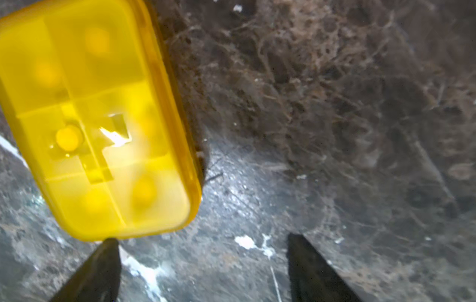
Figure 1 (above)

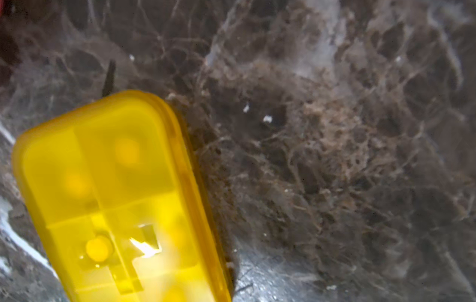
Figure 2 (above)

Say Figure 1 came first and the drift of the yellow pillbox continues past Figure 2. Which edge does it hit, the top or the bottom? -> the bottom
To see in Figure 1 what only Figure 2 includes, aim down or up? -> up
